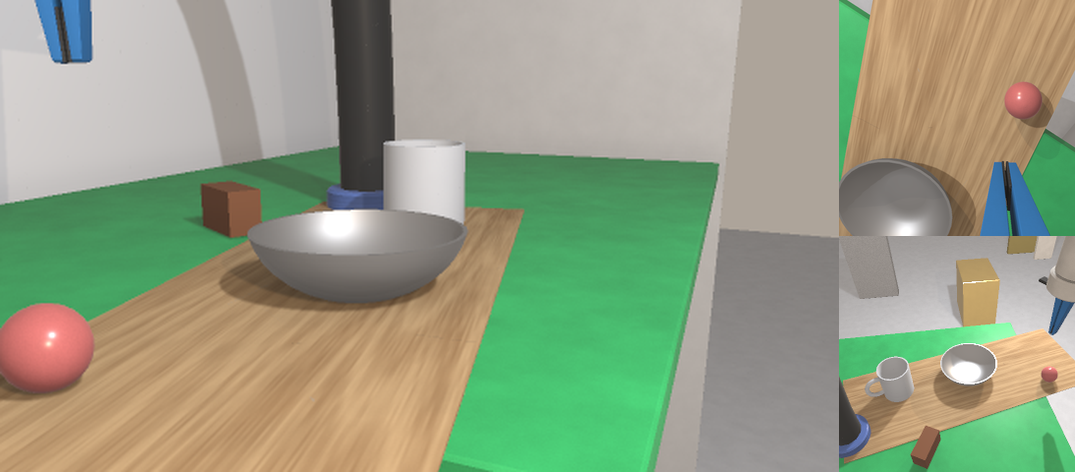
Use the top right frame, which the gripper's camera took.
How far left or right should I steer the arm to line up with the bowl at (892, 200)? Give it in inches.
From here, 5.6 inches to the left.
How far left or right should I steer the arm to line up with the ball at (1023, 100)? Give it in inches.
From here, 1.0 inches to the right.
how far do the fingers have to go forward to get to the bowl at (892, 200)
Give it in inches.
Around 5.8 inches to go.
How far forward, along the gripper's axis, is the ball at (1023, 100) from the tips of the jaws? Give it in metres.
Still 0.104 metres.
